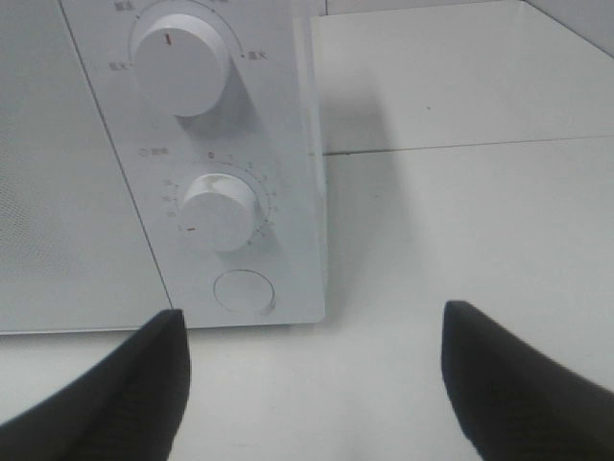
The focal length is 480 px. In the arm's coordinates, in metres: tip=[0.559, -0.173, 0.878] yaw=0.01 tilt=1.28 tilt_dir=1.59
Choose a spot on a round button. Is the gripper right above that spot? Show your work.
Round button: pixel (243, 289)
Going straight down, the gripper lands: below the picture
Offset right in the picture: about -0.036 m
Offset up in the picture: about 0.119 m
Picture right, in the arm's axes = (cos(yaw), sin(yaw)) = (cos(0.01), sin(0.01)) = (1.000, 0.010)
Picture up, in the arm's axes = (-sin(yaw), cos(yaw)) = (-0.010, 1.000)
Move = offset right * picture right + offset up * picture up = -0.036 * (1.000, 0.010) + 0.119 * (-0.010, 1.000) = (-0.037, 0.119) m
New position = tip + move = (0.559, -0.173) + (-0.037, 0.119) = (0.522, -0.054) m
Length of the move = sqrt((-0.037)^2 + 0.119^2) = 0.125 m
Lined up (within 0.02 m)? 0.125 >= 0.02, so no
